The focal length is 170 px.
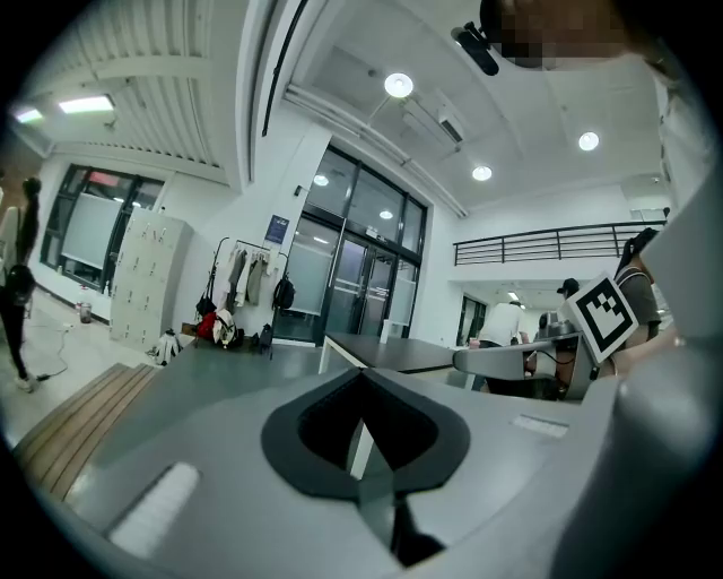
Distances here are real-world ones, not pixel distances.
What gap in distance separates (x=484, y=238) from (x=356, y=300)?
14.699 ft

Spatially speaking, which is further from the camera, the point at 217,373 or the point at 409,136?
the point at 409,136

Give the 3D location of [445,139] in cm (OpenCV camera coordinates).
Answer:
(208.2, -368.1, 322.8)

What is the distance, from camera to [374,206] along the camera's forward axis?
405.4 centimetres

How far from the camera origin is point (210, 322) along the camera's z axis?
1.785m

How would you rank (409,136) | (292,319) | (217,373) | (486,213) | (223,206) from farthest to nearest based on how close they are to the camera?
(486,213), (409,136), (292,319), (223,206), (217,373)

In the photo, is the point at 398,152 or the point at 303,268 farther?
the point at 398,152

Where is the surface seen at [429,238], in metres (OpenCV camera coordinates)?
(2.008, -1.452, 4.784)

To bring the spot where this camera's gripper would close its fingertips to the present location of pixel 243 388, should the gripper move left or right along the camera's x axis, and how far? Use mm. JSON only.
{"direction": "left", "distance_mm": 1121}

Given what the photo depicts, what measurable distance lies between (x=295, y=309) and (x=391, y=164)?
13.918 feet

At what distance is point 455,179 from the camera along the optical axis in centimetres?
431.6

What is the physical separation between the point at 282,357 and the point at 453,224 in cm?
638.1

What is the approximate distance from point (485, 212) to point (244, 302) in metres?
6.987

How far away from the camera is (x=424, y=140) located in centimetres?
347.2

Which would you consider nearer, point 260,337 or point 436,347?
point 436,347

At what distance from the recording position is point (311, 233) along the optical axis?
10.533 feet

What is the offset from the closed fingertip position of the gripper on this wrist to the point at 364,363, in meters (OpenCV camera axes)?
(0.003, 0.340, 0.719)

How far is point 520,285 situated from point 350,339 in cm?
545.4

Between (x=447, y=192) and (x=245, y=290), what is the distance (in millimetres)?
5638

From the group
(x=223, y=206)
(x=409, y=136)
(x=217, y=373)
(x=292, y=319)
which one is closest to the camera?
(x=217, y=373)

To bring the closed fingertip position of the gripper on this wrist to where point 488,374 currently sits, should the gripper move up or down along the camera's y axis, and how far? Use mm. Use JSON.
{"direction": "down", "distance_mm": 31}

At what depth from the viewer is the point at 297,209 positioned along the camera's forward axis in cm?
278.3

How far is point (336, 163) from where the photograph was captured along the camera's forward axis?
3457 millimetres

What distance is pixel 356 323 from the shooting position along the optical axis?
3.754 m

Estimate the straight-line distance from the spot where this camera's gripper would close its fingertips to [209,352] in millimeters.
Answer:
2577

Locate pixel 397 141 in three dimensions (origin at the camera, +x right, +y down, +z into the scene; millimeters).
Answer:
(902, -3761, 3605)

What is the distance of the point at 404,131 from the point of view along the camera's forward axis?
11.092ft
